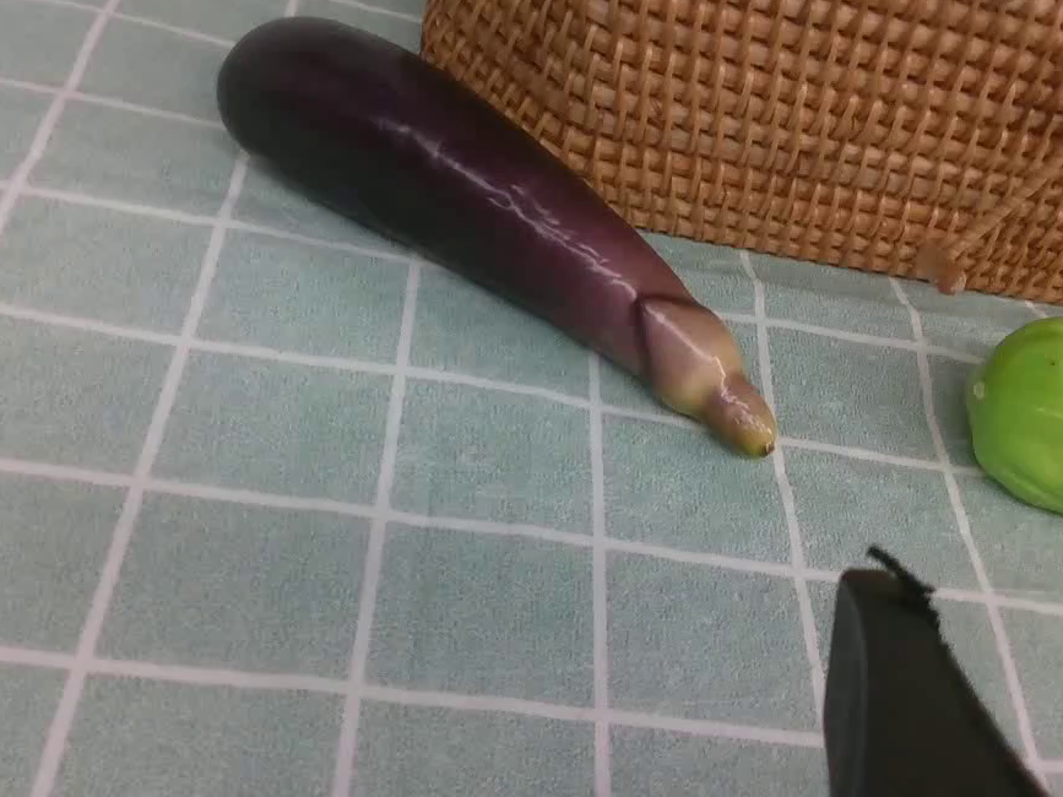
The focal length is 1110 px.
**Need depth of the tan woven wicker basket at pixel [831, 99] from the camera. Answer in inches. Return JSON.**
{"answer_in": 11.3}

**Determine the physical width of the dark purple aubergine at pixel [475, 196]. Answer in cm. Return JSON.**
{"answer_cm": 3.8}

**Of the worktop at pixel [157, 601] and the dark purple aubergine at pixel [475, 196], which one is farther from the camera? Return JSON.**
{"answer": "dark purple aubergine"}

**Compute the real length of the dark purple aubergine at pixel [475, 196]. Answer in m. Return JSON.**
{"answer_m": 0.150}

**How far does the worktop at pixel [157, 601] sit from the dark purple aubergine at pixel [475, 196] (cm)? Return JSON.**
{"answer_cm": 11.6}

